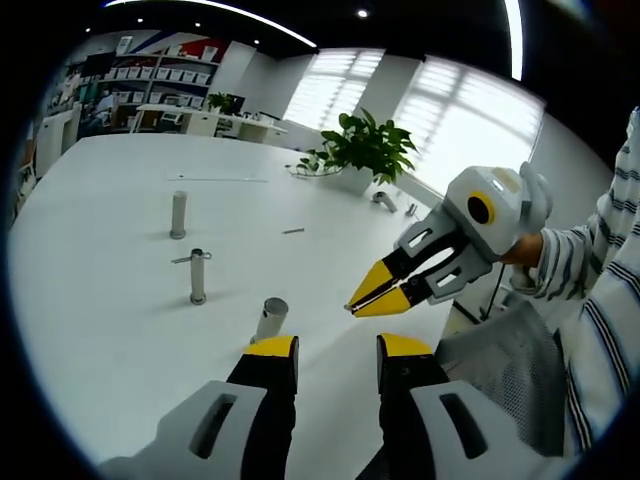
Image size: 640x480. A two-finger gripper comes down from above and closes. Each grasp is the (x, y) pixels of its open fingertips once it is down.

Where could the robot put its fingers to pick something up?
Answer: [[158, 268], [227, 279]]

